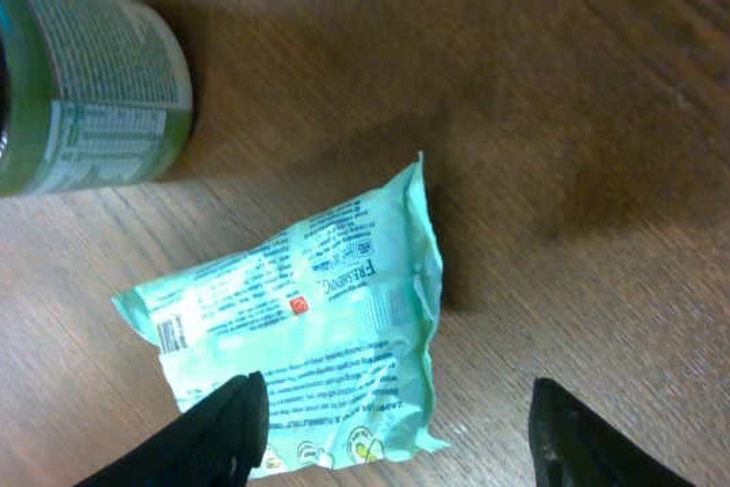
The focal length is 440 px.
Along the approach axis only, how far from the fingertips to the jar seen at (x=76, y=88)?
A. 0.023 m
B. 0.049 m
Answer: B
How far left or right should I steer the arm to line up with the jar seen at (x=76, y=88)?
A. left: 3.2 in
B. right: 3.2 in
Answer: A
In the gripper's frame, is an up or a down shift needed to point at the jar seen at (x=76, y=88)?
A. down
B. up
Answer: B
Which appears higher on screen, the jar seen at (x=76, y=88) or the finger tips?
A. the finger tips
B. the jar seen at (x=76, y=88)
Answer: B
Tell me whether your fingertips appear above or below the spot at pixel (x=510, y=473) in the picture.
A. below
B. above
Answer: B
